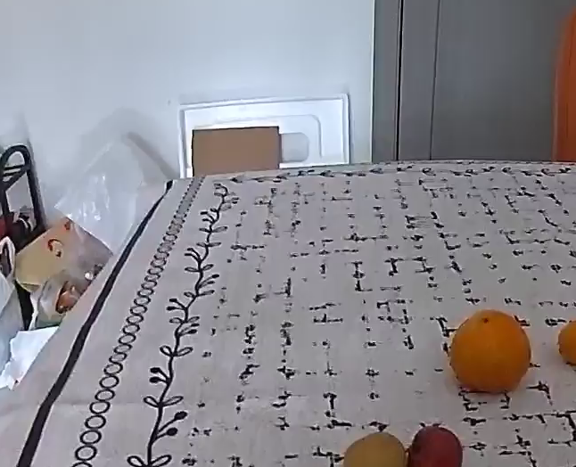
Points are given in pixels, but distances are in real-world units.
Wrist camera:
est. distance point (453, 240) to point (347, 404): 0.7 ft.
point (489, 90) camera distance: 5.9 ft.
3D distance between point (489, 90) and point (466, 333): 5.3 ft.
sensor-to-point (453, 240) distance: 1.6 ft.
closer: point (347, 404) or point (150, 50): Point (347, 404).
